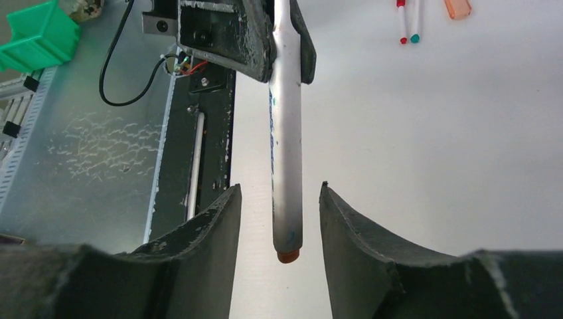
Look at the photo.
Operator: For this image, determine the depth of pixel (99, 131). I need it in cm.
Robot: About 54.3 cm from the camera.
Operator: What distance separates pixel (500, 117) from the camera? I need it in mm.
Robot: 346 mm, roughly.
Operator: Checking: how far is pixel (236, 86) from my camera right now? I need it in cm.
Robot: Around 49.0 cm.
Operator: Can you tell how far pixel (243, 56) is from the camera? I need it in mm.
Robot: It's roughly 123 mm from the lens.
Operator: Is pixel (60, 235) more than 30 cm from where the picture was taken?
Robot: yes
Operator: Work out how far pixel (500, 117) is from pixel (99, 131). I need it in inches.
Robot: ~25.5 in
